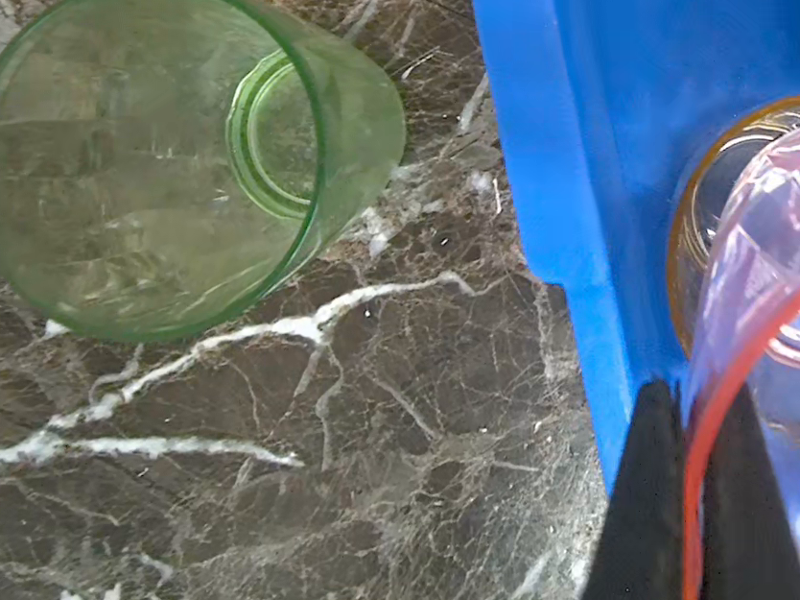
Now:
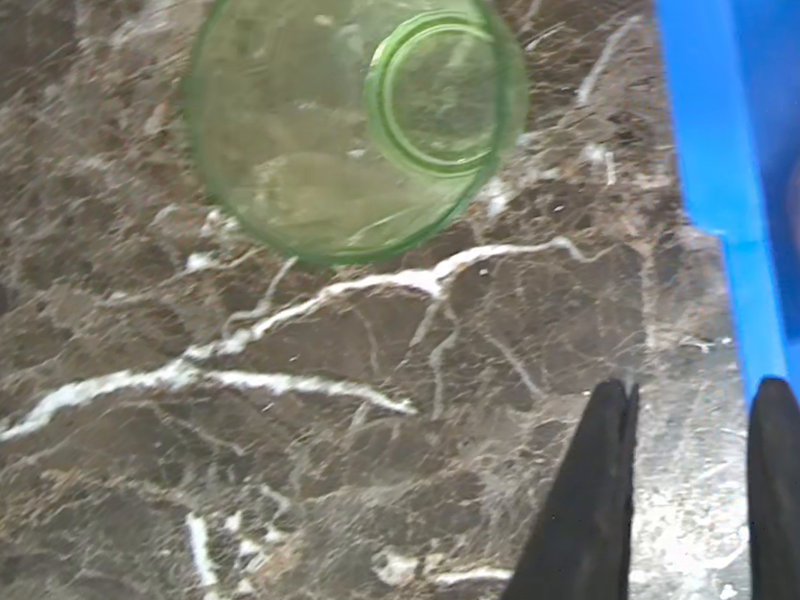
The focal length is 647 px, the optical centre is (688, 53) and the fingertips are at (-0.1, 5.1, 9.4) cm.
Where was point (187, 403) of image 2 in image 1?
[54, 476]
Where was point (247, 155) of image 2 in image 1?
[59, 226]
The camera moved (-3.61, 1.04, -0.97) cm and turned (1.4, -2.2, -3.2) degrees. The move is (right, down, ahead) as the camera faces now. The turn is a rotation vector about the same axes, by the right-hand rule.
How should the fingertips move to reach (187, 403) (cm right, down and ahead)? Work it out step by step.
In image 1: (54, 476)
Lens distortion: small
Without the rotation = (54, 476) rotated by (-1.4, 2.2, 3.2) degrees = (70, 448)
Parallax in x = 70 − 187 = -117 px
Pixels from centre = 70 − 688 = -618 px
Depth = (focal length × move right − pixels from centre × move ahead) ÷ parallax = (647 × (-3.61) − (-618) × (-0.97)) ÷ (-117) = (-2335.67 − 599.46) ÷ (-117) = -2935.13 ÷ (-117) = 25.1 cm
Right of the camera ≈ -19.5 cm
Down from the camera ≈ 12.7 cm
Offset = (right, down, depth) − fingertips = (-19.5, 12.7, 25.1) − (-0.1, 5.1, 9.4) = (-19.4, 7.6, 15.7) cm
Between the fingers? no
